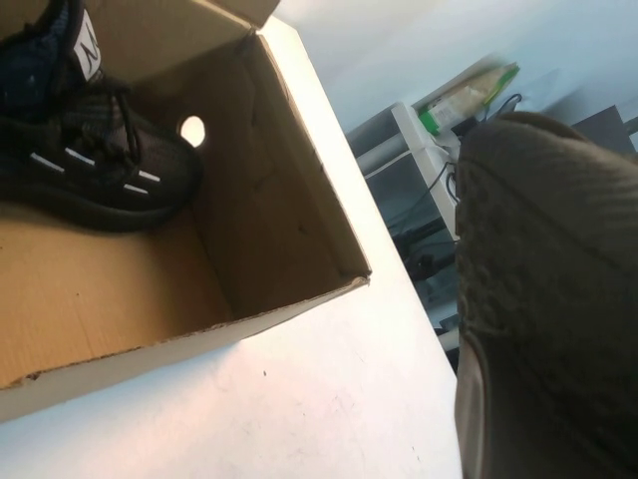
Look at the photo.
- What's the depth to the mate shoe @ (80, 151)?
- Around 0.337 m
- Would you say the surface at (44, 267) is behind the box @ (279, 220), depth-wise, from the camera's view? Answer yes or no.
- No
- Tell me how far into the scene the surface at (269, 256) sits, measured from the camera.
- Around 0.474 m
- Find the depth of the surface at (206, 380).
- Around 0.446 m
